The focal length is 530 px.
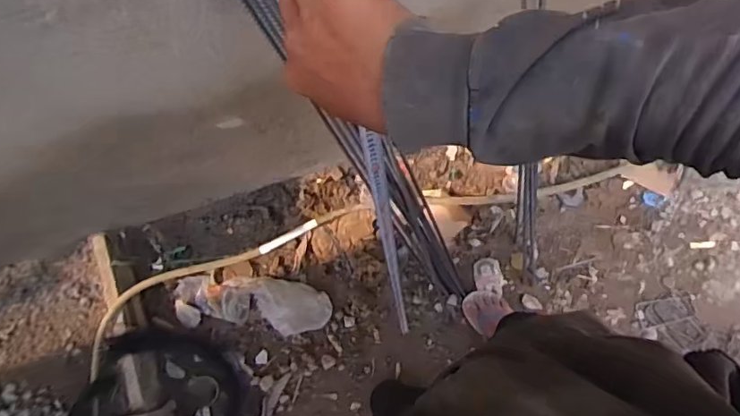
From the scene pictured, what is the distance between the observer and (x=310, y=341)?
5.140ft

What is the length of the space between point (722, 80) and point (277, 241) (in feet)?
4.744

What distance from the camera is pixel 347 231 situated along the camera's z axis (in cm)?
155.6

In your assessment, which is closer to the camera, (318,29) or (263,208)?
(318,29)

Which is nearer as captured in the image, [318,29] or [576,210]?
[318,29]

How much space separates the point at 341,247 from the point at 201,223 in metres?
0.419

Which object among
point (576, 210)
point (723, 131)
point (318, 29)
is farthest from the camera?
point (576, 210)

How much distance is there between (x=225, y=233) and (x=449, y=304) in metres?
0.701

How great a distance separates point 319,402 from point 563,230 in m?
0.857

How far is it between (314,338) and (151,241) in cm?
55.6

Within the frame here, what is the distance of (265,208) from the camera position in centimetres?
160.6

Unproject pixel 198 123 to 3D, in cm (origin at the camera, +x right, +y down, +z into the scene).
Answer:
(-33.5, -16.4, 108.1)

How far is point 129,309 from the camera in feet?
5.115

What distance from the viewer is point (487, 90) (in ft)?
0.902

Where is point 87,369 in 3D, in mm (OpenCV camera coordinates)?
(-795, 459, 1547)

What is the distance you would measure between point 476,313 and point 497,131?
48.96 inches

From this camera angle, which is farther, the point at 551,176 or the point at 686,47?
the point at 551,176

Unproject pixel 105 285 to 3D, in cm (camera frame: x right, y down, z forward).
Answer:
(-77.3, 23.0, 161.3)

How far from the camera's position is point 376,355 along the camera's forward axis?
1.513m

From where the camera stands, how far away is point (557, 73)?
26.3 cm

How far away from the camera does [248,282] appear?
62.30 inches

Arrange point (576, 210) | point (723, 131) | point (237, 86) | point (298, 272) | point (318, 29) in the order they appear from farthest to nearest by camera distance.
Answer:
point (298, 272) > point (576, 210) > point (237, 86) > point (318, 29) > point (723, 131)

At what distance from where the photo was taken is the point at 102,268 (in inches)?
63.36
